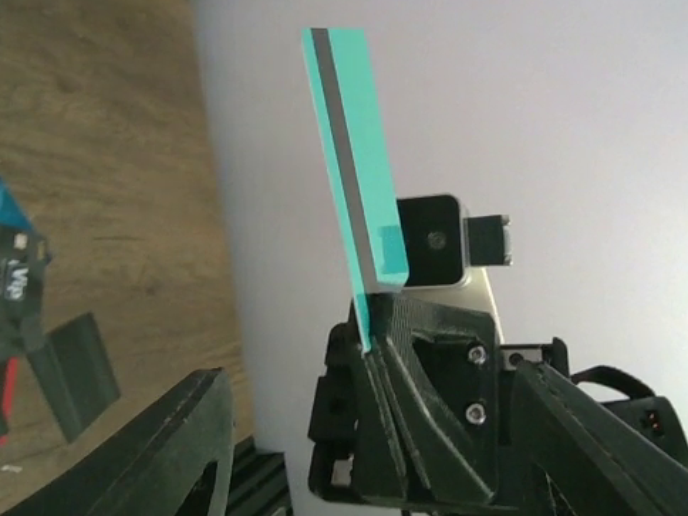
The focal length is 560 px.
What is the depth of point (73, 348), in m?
0.480
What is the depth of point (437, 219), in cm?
24.9
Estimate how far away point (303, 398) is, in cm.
76.1
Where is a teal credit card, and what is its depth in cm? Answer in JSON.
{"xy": [337, 56], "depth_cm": 14.9}
